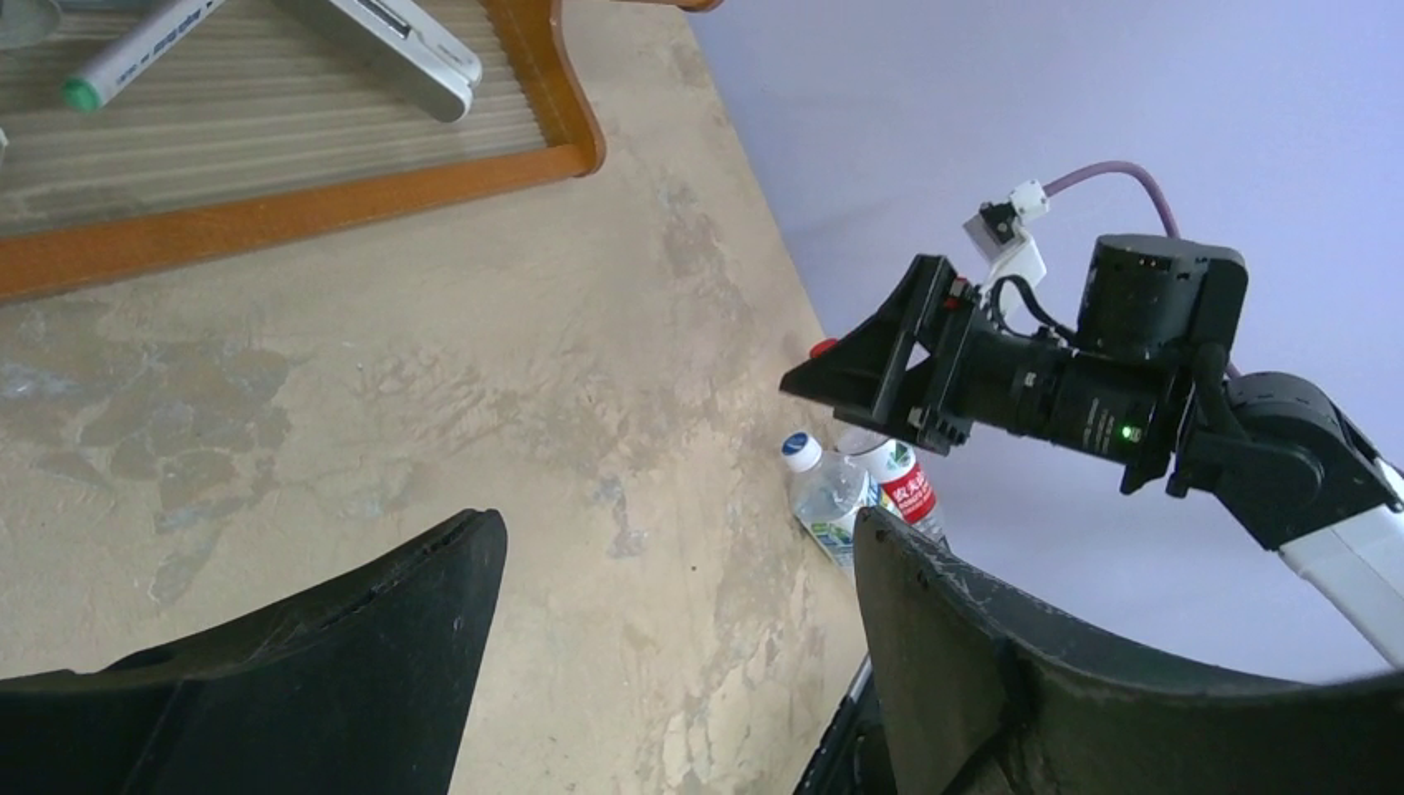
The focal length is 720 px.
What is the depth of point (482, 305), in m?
0.42
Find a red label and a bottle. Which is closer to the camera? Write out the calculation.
Red label: pixel (909, 489), depth: about 66.4 cm
Bottle: pixel (835, 489), depth: about 59.6 cm
Comparison: 59.6 < 66.4
Closer to the camera: bottle
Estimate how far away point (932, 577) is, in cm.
10.1
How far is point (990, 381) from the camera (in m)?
0.41
